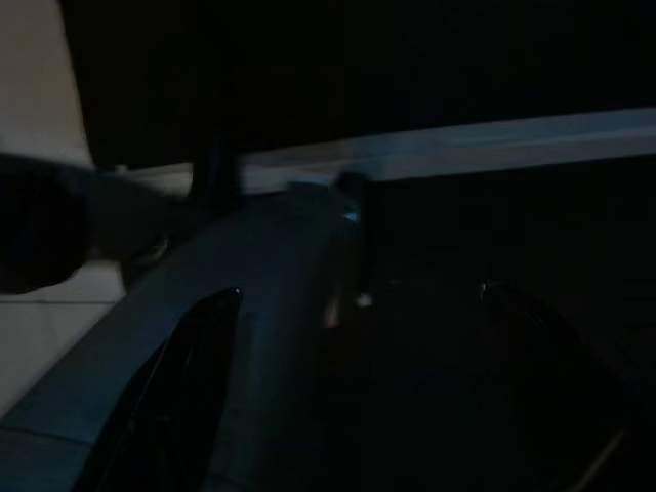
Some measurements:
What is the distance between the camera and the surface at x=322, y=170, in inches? About 23.0 in
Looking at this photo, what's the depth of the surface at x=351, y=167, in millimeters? About 588 mm
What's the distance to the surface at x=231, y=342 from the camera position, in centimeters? About 10.1 cm
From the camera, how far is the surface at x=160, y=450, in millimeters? About 69 mm
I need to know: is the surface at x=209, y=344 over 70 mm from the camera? Yes
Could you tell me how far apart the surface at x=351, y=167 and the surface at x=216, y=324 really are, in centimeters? About 51.1 cm
